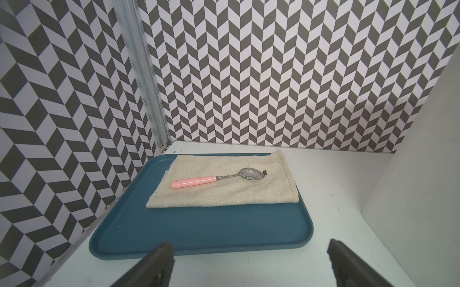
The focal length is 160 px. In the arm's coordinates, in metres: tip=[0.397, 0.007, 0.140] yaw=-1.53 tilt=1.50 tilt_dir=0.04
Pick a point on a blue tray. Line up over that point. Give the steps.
Blue tray: at (248, 227)
Spot straight below the gripper: below the image
Offset right in the image ≈ 0.012 m
Offset up in the image ≈ 0.103 m
Image right, in the arm's axes = (cos(yaw), sin(yaw)) = (cos(-1.53), sin(-1.53)) = (0.041, -0.999)
Image up, in the arm's axes = (-sin(yaw), cos(yaw)) = (0.999, 0.041)
Move = offset right × image right + offset up × image up = 0.012 × (0.041, -0.999) + 0.103 × (0.999, 0.041) = (0.103, -0.008) m
Target = tip + move = (0.397, 0.007) + (0.103, -0.008) = (0.500, -0.001) m
Length of the move = √(0.103² + (-0.008)²) = 0.103 m
Already lined up (within 0.02 m)? 0.103 ≥ 0.02, so no
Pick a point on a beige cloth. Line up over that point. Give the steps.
Beige cloth: at (273, 189)
Spot straight below the gripper: below the image
Offset right in the image ≈ 0.061 m
Offset up in the image ≈ 0.165 m
Image right, in the arm's axes = (cos(yaw), sin(yaw)) = (cos(-1.53), sin(-1.53)) = (0.041, -0.999)
Image up, in the arm's axes = (-sin(yaw), cos(yaw)) = (0.999, 0.041)
Move = offset right × image right + offset up × image up = 0.061 × (0.041, -0.999) + 0.165 × (0.999, 0.041) = (0.167, -0.054) m
Target = tip + move = (0.397, 0.007) + (0.167, -0.054) = (0.564, -0.047) m
Length of the move = √(0.167² + (-0.054)²) = 0.176 m
Already lined up (within 0.02 m)? 0.176 ≥ 0.02, so no
